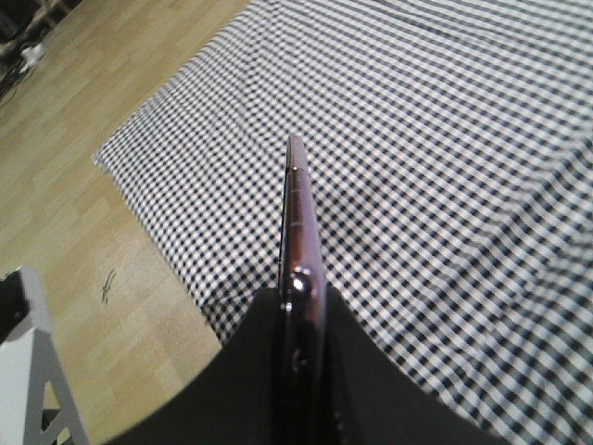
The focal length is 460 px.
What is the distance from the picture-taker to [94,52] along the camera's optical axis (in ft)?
8.919

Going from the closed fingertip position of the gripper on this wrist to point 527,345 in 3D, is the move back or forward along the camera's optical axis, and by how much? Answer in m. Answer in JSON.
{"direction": "forward", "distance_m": 0.361}

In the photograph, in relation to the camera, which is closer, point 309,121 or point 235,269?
point 235,269

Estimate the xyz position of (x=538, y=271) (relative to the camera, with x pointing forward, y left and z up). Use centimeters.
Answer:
(58.2, -29.8, -7.8)

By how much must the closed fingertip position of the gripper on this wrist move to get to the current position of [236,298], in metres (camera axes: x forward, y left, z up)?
(0.651, 0.108, -0.122)

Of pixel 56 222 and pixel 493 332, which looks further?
pixel 56 222

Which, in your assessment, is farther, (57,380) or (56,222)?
(56,222)

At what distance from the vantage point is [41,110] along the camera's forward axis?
264.5cm

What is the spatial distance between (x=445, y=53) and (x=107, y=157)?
83.5 cm

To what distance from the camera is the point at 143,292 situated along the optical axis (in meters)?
1.584

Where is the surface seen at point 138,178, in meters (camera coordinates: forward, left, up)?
(1.052, 0.372, 0.070)

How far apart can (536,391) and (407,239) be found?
0.911 ft

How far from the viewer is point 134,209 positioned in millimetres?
1005

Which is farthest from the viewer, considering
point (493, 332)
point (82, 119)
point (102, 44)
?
point (102, 44)

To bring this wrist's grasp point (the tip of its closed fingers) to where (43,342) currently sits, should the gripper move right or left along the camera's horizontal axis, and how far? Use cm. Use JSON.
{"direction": "left", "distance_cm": 30.2}

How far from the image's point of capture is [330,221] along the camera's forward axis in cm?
76.8

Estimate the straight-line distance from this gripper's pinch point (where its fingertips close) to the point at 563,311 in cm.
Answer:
45.2

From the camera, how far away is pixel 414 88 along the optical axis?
826mm

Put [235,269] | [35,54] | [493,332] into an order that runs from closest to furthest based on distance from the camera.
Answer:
[493,332] < [235,269] < [35,54]

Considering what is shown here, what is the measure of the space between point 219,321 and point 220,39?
2.560ft

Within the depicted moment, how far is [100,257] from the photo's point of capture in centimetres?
177.3

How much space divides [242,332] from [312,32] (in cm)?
103.7

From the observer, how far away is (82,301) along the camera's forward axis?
1694 mm

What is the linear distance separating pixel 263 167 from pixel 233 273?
224 mm

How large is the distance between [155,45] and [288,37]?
63.74 inches

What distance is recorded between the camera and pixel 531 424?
44.4cm

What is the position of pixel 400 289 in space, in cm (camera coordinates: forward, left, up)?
(65.5, -14.3, -11.5)
